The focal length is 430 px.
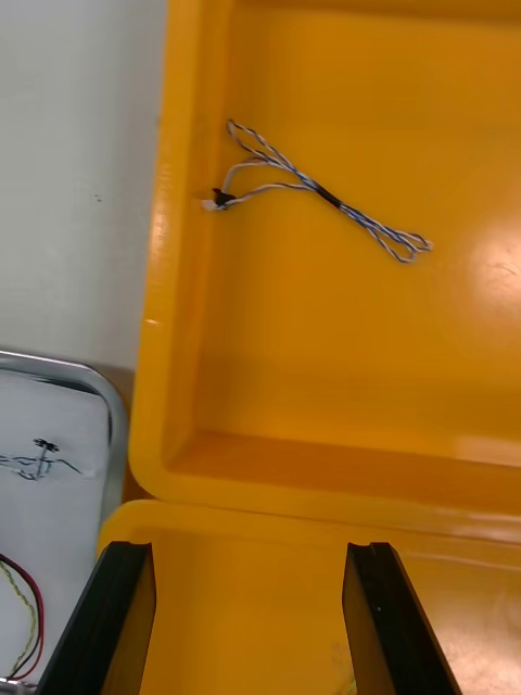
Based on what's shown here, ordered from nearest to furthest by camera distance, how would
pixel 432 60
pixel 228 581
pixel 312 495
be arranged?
1. pixel 312 495
2. pixel 432 60
3. pixel 228 581

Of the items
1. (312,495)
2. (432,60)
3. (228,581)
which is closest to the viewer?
(312,495)

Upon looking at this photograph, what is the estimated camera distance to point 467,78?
0.26 m

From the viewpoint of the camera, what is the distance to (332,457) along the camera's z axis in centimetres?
26.0

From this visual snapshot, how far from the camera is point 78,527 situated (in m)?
0.28

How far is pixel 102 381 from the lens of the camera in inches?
9.87

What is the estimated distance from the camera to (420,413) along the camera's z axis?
0.897 ft

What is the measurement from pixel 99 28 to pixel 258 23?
0.10m

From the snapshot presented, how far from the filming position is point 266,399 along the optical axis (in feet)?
0.91

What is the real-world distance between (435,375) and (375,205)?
4.44 inches

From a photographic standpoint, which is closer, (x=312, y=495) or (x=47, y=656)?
(x=312, y=495)

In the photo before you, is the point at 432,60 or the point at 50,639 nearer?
the point at 432,60

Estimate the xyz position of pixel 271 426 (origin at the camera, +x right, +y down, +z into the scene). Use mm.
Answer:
(13, 51, 279)

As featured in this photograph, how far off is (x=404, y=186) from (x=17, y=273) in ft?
0.83

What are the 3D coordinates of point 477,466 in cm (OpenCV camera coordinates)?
(14.3, 7.6, 27.0)

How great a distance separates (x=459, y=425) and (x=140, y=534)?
203mm

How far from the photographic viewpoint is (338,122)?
261 millimetres

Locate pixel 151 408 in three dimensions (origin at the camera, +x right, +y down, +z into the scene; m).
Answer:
(-0.050, 0.031, 0.215)

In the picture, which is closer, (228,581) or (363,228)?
(363,228)

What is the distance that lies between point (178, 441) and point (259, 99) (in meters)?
0.21

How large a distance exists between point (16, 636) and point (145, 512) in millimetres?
179

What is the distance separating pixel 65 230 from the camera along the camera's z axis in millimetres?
276

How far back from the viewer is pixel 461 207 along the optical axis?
0.857 ft
